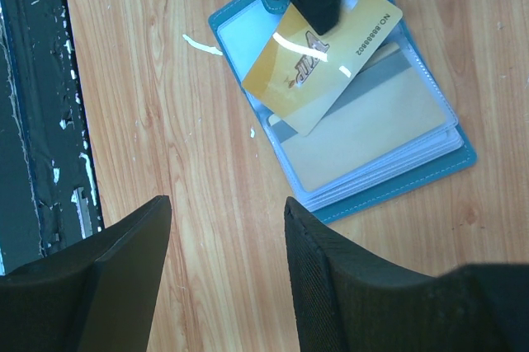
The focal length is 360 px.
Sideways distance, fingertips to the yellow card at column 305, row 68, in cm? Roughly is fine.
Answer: right: 5 cm
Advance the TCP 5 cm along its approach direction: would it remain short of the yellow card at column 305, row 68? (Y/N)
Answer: Y
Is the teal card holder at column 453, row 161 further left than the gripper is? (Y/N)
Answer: N
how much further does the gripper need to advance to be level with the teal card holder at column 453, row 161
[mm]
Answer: 46 mm
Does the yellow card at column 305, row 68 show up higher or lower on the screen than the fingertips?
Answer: higher
